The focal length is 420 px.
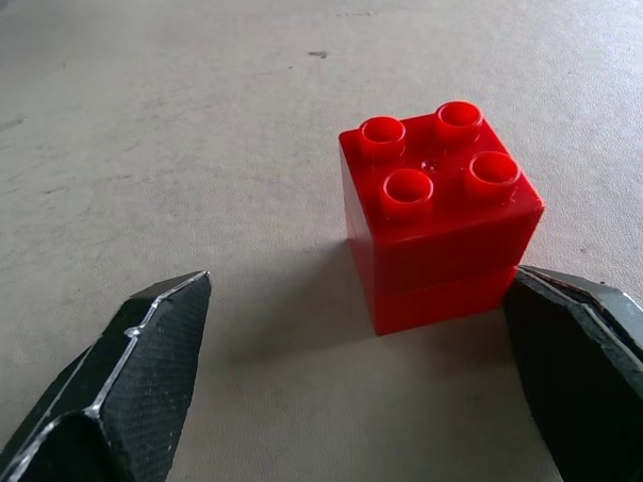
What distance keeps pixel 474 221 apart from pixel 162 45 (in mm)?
173

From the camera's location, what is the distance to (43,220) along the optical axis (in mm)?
131

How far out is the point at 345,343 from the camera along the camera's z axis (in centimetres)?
9.7

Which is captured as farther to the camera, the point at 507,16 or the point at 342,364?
the point at 507,16

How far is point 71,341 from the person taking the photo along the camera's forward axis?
0.340 feet

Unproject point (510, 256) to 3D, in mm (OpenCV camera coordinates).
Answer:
(36, 3, 80)

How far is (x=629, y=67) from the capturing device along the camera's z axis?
0.473 feet

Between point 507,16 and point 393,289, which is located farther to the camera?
point 507,16

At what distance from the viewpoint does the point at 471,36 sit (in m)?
0.166

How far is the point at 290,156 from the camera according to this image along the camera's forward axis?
0.136 meters

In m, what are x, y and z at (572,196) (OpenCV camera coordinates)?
(0.069, -0.012, 0.114)

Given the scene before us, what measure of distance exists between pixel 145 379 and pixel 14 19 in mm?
239

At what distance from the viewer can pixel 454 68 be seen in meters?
0.154

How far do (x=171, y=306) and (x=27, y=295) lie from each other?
0.063 meters

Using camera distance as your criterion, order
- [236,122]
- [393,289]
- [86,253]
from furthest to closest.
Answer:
[236,122] > [86,253] > [393,289]

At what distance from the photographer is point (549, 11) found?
17.0cm

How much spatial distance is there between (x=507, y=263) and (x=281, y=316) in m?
0.052

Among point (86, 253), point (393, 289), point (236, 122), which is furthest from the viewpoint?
point (236, 122)

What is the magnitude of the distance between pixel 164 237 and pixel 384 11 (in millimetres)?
139

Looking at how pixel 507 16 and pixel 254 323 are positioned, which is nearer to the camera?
pixel 254 323

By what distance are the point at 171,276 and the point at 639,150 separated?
13.8 cm

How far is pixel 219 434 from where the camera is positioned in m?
0.086

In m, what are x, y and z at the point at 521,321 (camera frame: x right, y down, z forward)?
(0.041, 0.017, 0.086)
